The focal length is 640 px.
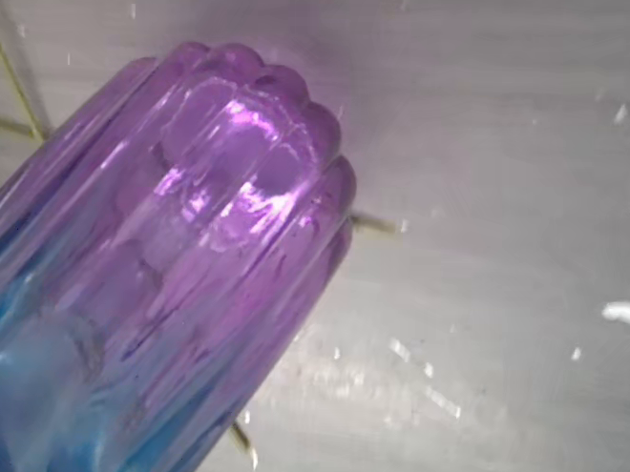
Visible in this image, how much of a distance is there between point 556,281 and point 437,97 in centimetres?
7.9

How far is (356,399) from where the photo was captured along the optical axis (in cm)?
31.7

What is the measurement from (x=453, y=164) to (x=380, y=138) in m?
0.029

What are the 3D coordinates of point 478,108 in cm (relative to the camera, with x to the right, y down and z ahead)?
(5.9, -4.8, 28.2)

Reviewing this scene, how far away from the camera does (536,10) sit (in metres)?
0.272

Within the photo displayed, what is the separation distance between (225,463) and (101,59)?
0.196 m

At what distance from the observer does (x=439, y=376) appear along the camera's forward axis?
310 millimetres

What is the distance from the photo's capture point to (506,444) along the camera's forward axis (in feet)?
1.029

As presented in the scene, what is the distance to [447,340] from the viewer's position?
1.004ft

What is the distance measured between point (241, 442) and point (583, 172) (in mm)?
183

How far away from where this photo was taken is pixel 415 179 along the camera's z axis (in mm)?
291

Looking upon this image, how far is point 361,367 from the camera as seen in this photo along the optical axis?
31.3 centimetres

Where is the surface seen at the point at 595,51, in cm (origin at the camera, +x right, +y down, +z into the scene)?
(9.5, -6.5, 27.4)

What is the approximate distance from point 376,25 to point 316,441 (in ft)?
0.582

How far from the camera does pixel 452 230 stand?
0.967 ft

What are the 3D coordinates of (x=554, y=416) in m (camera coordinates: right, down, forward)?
(0.086, 0.064, 0.308)

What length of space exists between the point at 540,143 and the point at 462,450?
124mm

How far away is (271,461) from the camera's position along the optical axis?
0.329 m
